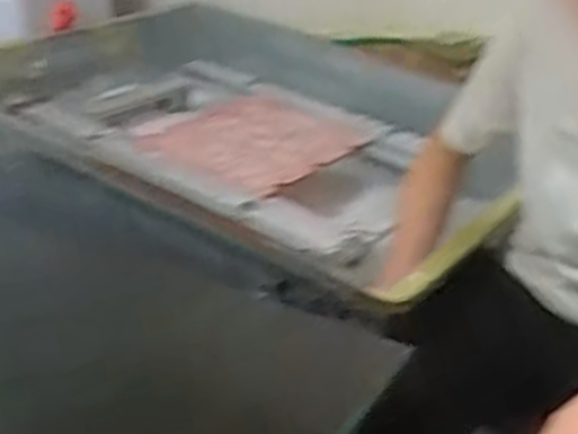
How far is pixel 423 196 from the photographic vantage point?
1325 millimetres

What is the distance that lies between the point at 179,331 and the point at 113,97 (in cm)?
102.2

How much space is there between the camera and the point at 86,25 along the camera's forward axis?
72.55 inches

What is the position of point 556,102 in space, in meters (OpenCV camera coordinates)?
(0.338, -0.145, 1.067)

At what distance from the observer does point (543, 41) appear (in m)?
0.996

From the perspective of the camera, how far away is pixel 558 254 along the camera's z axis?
44.61 inches

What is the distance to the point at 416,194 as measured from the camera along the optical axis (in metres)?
1.319

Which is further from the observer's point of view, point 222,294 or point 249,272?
point 249,272

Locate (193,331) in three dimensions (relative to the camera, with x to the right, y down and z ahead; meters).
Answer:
(-0.126, 0.151, 1.069)

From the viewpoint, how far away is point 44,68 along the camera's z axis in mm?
2022

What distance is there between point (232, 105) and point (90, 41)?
1.239ft

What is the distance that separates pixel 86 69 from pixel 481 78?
1182 mm

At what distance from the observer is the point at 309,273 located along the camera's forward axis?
114.9 centimetres

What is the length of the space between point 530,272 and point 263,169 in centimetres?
56.4

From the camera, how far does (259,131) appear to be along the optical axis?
1.686 metres

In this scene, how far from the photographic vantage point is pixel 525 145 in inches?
45.83

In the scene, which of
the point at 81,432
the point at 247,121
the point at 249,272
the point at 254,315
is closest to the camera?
the point at 81,432

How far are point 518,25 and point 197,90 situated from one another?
1.109m

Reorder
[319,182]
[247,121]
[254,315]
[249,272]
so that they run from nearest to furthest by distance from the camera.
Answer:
1. [254,315]
2. [249,272]
3. [319,182]
4. [247,121]

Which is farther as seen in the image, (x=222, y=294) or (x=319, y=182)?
(x=319, y=182)

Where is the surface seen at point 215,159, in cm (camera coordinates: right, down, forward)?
(-13.8, -10.8, 155.4)

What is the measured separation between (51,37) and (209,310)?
3.568ft
